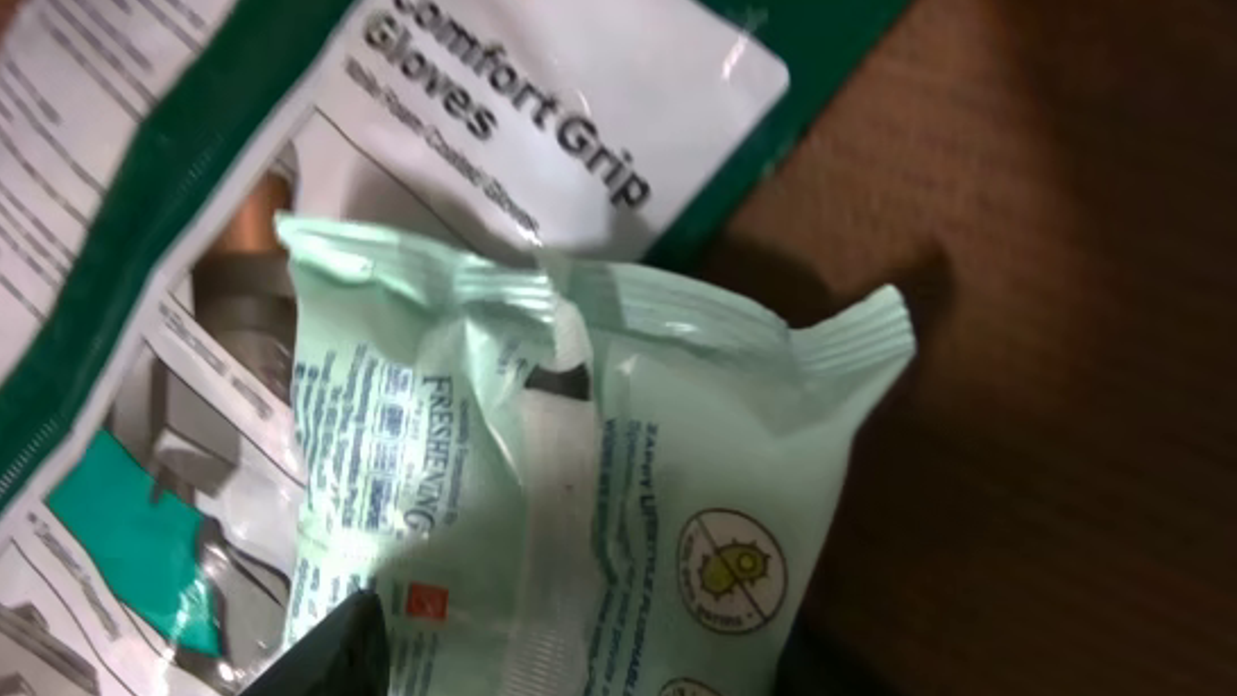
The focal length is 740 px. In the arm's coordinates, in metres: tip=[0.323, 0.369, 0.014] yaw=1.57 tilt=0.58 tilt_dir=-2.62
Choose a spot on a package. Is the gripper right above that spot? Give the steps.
Package: pixel (574, 427)
Spot straight below the gripper: (549, 652)
Gap right in the picture ≈ 0.007 m
Gap up in the picture ≈ 0.029 m
Picture right, in the arm's axes = (cos(yaw), sin(yaw)) = (cos(1.57), sin(1.57)) = (0.001, 1.000)
Picture up, in the arm's axes = (-sin(yaw), cos(yaw)) = (-1.000, 0.001)
Move = gap right × picture right + gap up × picture up = 0.007 × (0.001, 1.000) + 0.029 × (-1.000, 0.001) = (-0.029, 0.007) m
Goal = tip + move = (0.323, 0.369) + (-0.029, 0.007) = (0.294, 0.376) m
Length of the move = √((-0.029)² + 0.007²) = 0.030 m
Lined up (within 0.02 m)? 0.030 ≥ 0.02, so no
